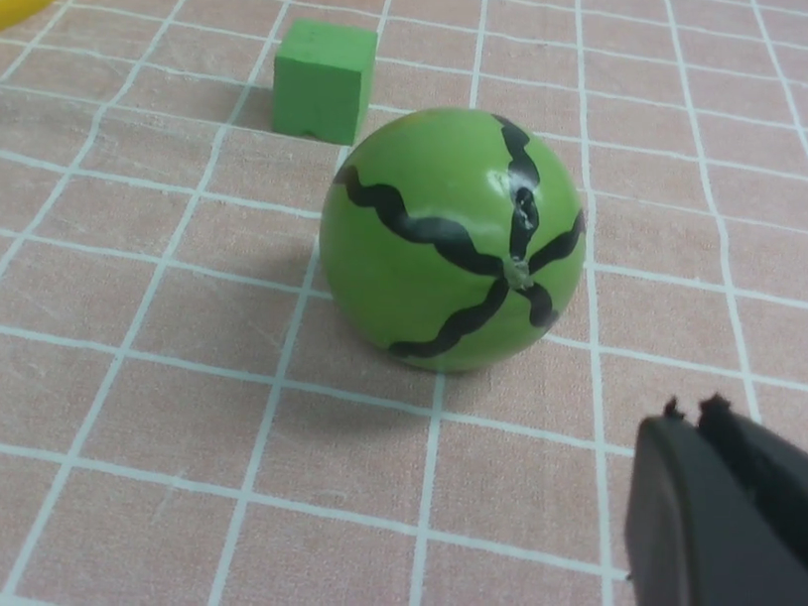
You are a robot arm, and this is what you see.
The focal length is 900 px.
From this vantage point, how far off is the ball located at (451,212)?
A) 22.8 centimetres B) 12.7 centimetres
A) 22.8 centimetres

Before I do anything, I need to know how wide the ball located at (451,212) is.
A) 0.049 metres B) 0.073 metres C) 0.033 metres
B) 0.073 metres

